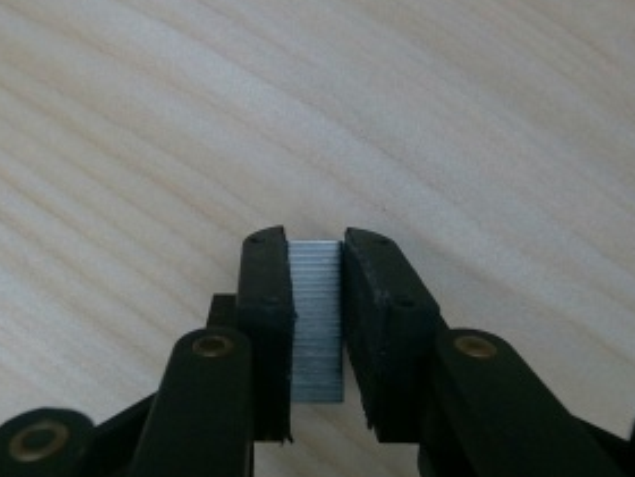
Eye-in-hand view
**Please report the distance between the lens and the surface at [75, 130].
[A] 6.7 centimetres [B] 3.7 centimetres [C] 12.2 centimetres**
C

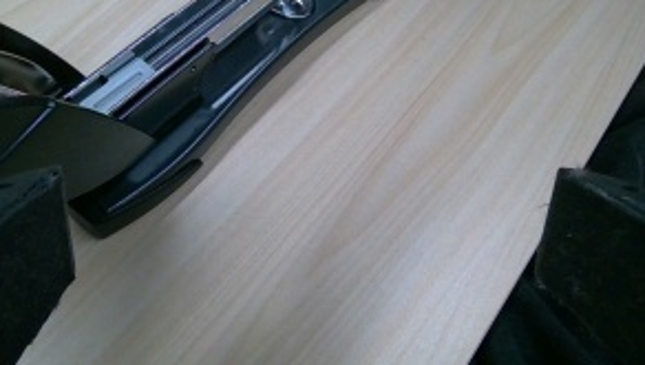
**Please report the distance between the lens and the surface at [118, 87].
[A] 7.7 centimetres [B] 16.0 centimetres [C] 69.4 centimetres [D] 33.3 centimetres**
B

